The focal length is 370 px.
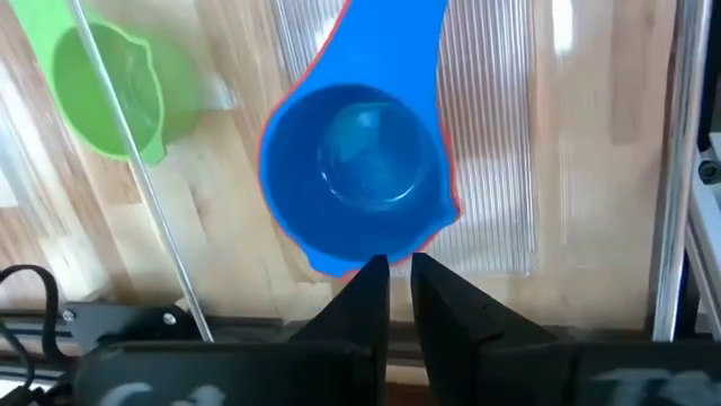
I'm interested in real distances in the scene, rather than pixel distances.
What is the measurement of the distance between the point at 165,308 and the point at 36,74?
0.612 feet

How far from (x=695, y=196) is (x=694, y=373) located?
18.0 centimetres

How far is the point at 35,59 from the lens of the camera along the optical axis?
0.811 feet

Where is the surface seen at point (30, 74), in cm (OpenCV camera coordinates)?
(-23.3, -9.2, 25.3)

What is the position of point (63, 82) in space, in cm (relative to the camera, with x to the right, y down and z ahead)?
(-16.7, -6.9, 20.1)

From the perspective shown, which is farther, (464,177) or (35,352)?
(35,352)

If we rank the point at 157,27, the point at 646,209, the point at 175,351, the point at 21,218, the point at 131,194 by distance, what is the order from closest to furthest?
the point at 175,351, the point at 646,209, the point at 157,27, the point at 131,194, the point at 21,218

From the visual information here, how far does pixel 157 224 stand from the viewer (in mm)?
274

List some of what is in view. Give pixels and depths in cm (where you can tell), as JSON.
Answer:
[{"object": "medium blue cup", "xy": [355, 175], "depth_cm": 19.7}, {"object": "red cup", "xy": [447, 153]}]

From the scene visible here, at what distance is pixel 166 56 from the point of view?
0.200m

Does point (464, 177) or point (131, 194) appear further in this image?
point (131, 194)

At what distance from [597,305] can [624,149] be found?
3.58 inches

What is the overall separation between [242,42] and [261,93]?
2.9 centimetres

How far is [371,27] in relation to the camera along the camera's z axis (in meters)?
0.130

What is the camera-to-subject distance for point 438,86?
18.7cm

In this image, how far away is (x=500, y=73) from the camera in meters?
0.177

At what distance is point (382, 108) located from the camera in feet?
0.594

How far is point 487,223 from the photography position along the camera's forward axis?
20.7 cm
